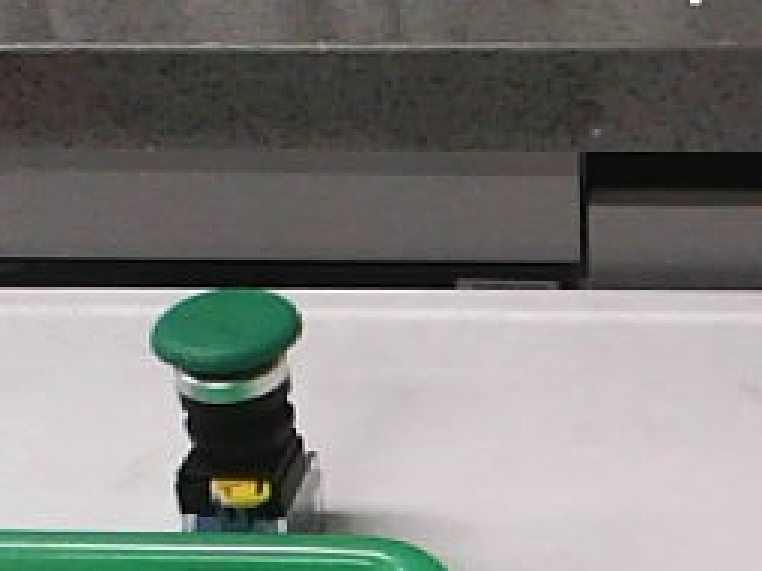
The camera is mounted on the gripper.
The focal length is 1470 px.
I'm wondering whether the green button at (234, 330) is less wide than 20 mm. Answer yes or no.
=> no
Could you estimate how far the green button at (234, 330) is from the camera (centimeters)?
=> 37.7 cm.
